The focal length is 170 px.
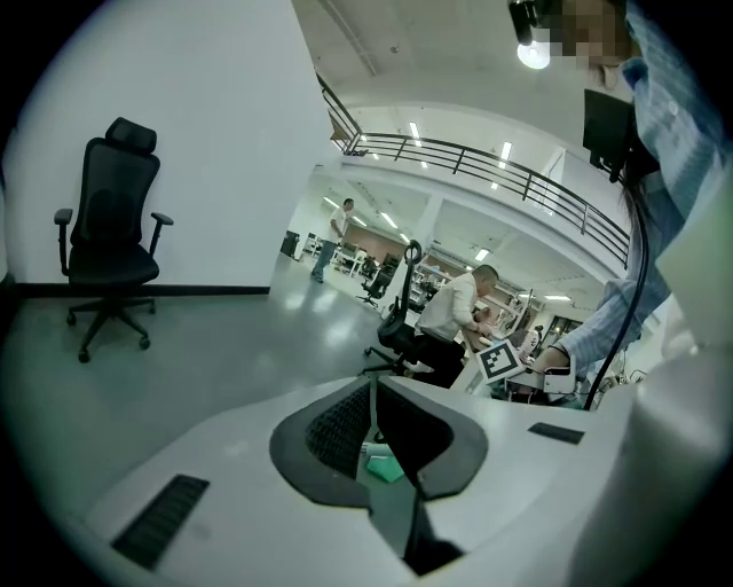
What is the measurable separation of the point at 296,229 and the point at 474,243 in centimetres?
473.9

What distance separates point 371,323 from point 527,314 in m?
2.627

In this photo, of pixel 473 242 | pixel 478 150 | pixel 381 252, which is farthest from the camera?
pixel 381 252

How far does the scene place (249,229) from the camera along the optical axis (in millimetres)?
1365

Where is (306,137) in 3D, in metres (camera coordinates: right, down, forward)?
(-0.611, -1.520, 1.285)

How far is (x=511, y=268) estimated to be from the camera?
3759 millimetres

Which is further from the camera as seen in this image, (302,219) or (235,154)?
(302,219)

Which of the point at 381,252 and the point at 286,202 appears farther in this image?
the point at 381,252

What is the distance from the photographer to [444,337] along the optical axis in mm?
1170

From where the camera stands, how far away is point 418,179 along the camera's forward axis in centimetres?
276.7

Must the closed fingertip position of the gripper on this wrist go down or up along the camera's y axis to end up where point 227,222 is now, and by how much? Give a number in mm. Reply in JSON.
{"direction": "up", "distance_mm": 650}

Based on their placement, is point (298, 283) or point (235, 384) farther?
point (298, 283)

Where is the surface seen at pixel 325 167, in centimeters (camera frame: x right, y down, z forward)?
(-97.3, -281.0, 332.1)

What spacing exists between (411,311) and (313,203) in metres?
3.879

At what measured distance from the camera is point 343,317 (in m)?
2.352

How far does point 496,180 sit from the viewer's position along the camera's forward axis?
241.9cm

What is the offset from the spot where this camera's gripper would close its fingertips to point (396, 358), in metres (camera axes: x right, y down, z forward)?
(0.280, 0.630, 1.620)

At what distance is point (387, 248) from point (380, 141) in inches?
110.94

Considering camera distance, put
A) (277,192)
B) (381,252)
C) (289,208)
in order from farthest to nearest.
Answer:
(381,252) → (289,208) → (277,192)

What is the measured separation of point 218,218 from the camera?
108.1 centimetres

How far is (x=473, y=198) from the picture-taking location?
2.421 m

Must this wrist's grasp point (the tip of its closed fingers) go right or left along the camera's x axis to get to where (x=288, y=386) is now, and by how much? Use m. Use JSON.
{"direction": "left", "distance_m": 0.513}

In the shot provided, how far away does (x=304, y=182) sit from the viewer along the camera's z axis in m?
1.581

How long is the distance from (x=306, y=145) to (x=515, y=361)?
83.16 inches

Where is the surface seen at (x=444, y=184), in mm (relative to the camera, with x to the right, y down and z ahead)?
(1318, -1903, 2579)

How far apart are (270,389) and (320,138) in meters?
2.249

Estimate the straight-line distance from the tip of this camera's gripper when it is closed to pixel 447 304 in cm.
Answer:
115.6
